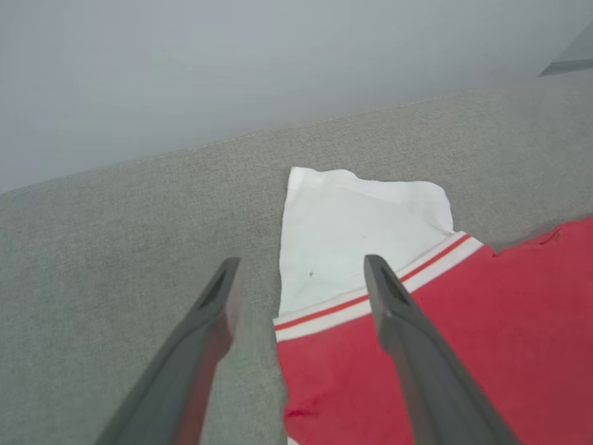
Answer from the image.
Operator: The spot at (x=425, y=123) and the garment seen at (x=533, y=321): which of them is farther from the lens?
Robot: The spot at (x=425, y=123)
Operator: How far off is the spot at (x=214, y=322) from the garment seen at (x=533, y=321) (mm)? Don't use digits.
Robot: Two hundred fifty-five millimetres
Operator: What depth does the camera see the spot at (x=566, y=203) at (mm)? Don't use digits.
Robot: Two hundred sixty-seven millimetres
